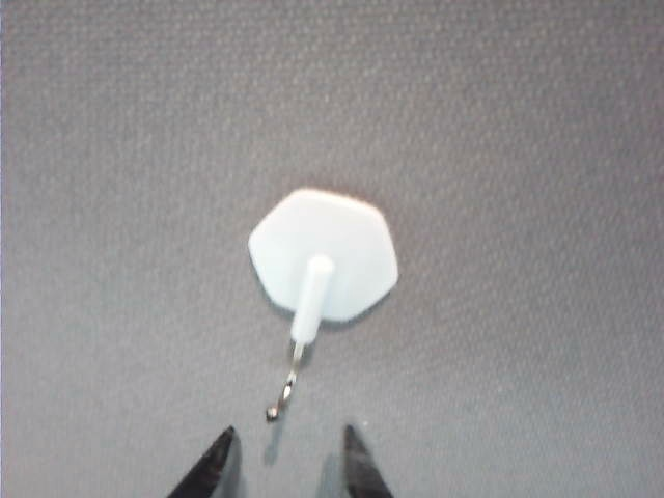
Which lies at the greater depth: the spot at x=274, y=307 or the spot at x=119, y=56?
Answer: spot at x=274, y=307
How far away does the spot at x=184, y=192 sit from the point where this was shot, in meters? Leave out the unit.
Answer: 0.103
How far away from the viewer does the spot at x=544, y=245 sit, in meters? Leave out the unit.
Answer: 0.098
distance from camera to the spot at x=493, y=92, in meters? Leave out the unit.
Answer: 0.086
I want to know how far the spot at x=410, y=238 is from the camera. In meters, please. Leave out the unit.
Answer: 0.101
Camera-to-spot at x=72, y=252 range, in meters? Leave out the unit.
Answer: 0.114
